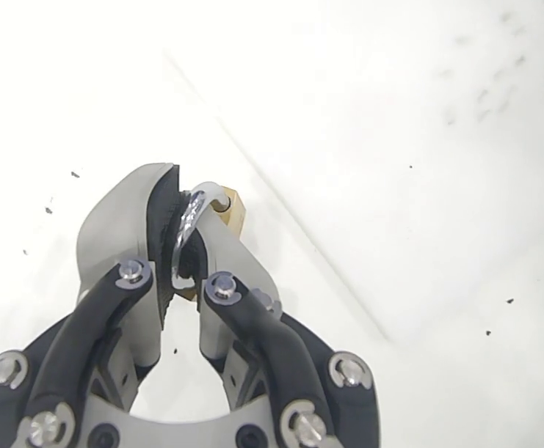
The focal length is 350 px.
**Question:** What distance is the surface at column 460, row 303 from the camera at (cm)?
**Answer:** 20.7

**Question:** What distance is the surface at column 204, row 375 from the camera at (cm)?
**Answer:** 18.4

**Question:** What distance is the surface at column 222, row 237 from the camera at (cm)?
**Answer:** 11.3

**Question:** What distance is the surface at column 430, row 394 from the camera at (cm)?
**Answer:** 20.7

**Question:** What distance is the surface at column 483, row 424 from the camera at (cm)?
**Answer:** 21.5

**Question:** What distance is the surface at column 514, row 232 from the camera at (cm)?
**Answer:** 20.9

